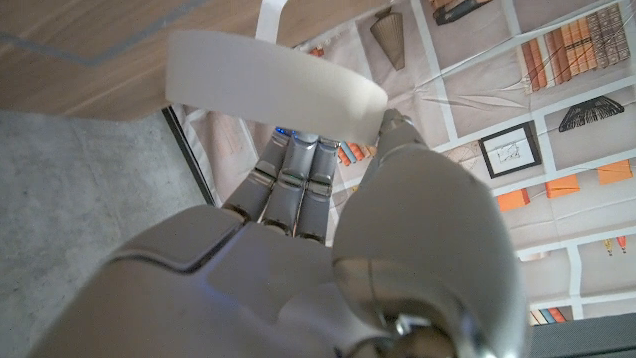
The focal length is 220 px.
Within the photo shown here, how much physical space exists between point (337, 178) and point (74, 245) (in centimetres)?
61.5

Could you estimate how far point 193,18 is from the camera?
1.275ft

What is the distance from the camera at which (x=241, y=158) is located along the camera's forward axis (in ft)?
2.251

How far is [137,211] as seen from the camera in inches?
24.91

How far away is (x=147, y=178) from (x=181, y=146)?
5.18 inches

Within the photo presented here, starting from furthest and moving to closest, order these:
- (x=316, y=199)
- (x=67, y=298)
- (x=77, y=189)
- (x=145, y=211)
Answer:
(x=145, y=211), (x=77, y=189), (x=67, y=298), (x=316, y=199)

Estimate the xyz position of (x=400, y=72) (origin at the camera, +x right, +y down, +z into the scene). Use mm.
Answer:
(203, -241, 551)

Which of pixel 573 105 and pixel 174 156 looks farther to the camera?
pixel 174 156

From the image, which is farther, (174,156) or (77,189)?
(174,156)

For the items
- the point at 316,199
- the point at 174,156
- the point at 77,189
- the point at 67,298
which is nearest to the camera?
the point at 316,199

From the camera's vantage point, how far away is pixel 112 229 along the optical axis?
564 millimetres

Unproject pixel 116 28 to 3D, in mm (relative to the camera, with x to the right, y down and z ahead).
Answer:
(-311, -214, 357)

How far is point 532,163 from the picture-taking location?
0.514m

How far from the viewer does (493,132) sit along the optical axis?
52.3cm

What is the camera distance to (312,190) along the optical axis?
123 millimetres

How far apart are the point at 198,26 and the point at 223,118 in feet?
0.946

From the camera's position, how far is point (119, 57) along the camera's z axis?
1.366 ft

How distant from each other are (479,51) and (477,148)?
0.203 meters

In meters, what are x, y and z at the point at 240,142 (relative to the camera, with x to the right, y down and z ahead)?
(-0.233, -0.101, 0.678)

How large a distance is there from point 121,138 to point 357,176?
2.236ft

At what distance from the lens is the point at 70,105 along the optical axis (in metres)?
0.503

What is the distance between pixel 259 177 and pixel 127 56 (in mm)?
484

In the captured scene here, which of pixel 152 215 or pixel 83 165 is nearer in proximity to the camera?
pixel 83 165
